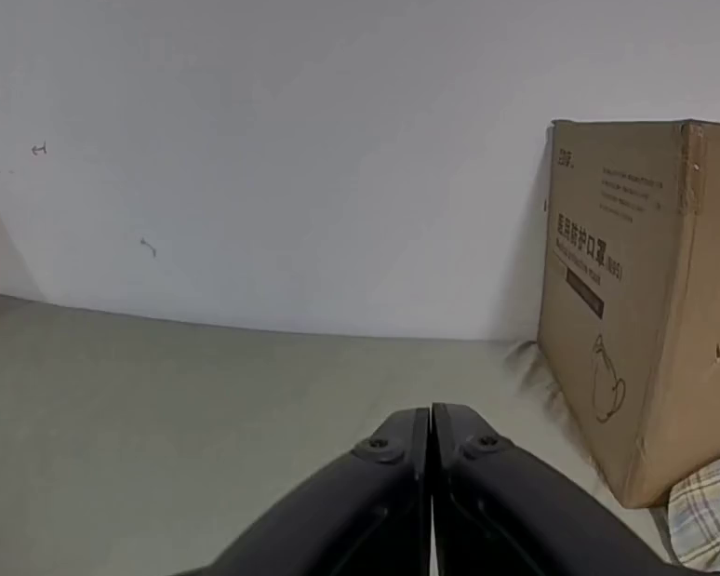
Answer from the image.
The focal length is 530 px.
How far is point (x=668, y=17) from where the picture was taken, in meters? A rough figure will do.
0.93 meters.
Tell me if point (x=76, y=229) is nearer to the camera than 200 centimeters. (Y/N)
Y.
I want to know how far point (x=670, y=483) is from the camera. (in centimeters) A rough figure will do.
58 centimeters.
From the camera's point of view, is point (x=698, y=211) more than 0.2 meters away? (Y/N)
Y.
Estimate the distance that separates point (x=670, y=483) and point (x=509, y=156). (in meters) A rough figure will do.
0.74 meters.
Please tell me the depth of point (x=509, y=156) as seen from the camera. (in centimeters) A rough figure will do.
107 centimeters.
